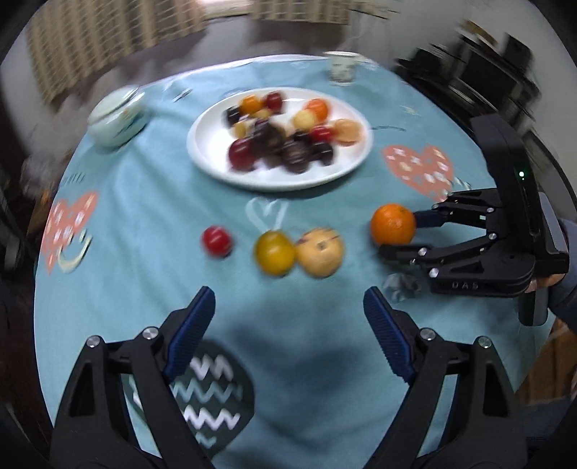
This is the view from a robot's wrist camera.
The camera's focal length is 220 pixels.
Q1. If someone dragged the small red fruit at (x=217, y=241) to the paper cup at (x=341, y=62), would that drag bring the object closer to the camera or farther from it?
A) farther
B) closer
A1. A)

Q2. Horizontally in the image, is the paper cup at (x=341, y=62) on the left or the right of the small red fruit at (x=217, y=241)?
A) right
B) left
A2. A)

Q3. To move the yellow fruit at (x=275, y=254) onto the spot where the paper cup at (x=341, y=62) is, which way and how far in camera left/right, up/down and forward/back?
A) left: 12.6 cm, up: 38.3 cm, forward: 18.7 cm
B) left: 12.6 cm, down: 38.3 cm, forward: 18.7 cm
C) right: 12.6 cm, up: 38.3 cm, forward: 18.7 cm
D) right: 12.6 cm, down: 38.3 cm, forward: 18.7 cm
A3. C)

